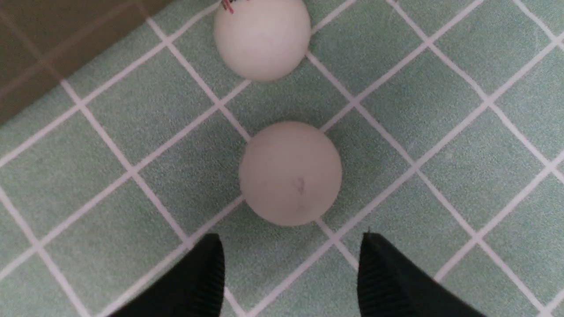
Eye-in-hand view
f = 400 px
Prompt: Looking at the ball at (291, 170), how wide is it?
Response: roughly 37 mm

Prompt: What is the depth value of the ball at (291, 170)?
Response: roughly 133 mm

